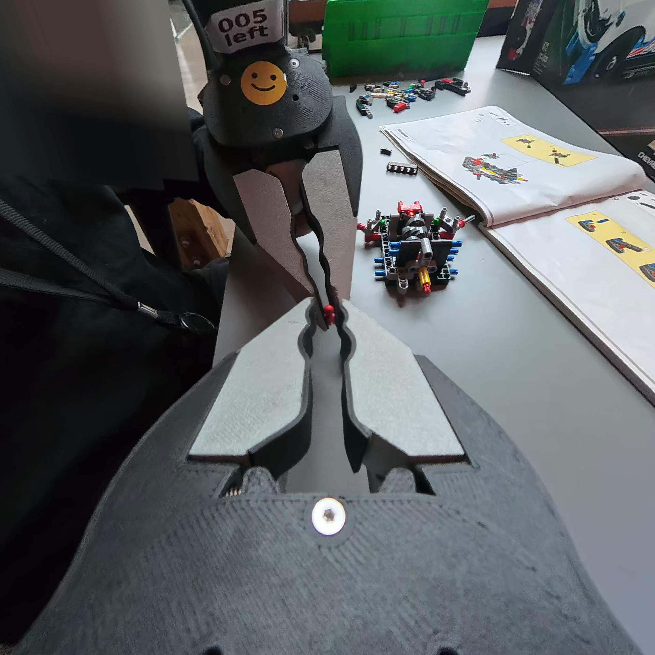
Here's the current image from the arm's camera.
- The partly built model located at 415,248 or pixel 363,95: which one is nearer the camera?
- It looks like the partly built model located at 415,248 is nearer.
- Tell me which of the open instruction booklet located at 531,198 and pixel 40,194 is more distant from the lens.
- The open instruction booklet located at 531,198 lies farther out.
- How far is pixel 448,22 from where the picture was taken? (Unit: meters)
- Pixel 448,22 sits about 0.486 m away.
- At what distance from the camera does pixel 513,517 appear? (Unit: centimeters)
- Somewhere near 5.3 cm.
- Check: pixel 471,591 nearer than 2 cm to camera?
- No.
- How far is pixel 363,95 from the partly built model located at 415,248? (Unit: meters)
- I get 0.434 m.
